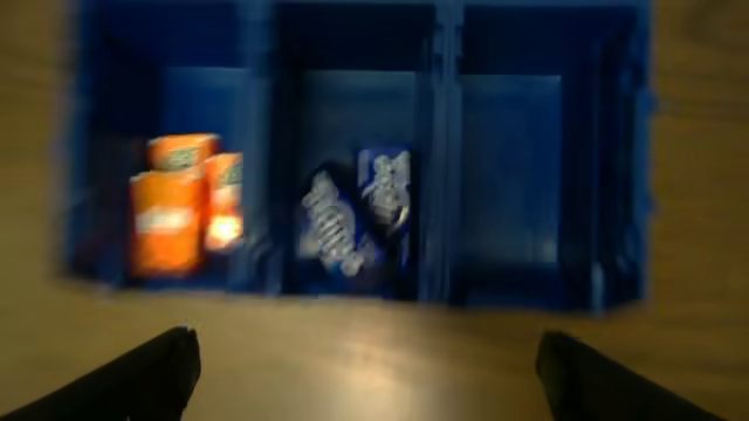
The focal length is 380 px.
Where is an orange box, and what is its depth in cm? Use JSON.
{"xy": [167, 194], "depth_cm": 23.8}
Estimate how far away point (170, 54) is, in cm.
24.5
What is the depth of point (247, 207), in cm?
18.7
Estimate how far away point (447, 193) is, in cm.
19.1
